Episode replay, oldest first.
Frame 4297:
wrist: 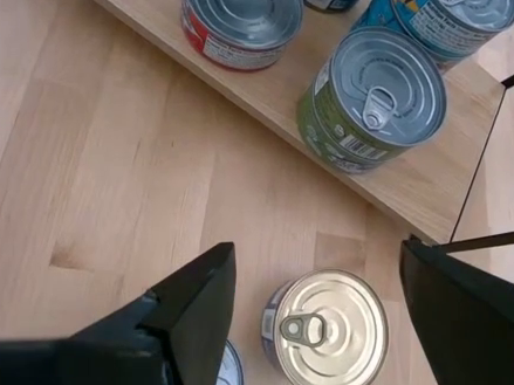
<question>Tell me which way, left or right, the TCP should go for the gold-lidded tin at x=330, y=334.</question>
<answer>Right</answer>
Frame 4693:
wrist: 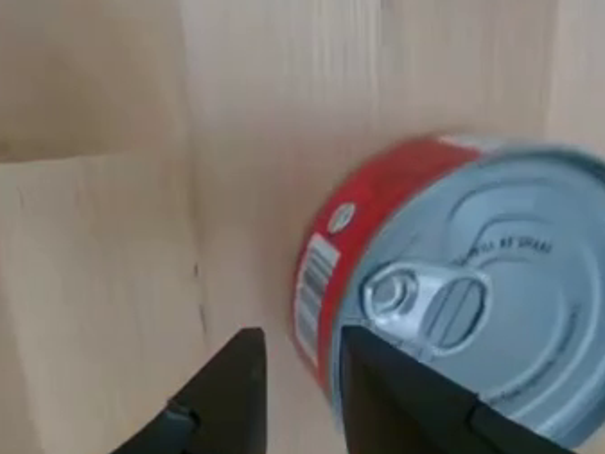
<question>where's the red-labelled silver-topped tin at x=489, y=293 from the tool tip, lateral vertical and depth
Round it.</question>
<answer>2 inches right; 0 inches up; 1 inch forward</answer>
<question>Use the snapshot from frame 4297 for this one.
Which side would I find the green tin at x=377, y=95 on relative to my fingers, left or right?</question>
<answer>Right</answer>
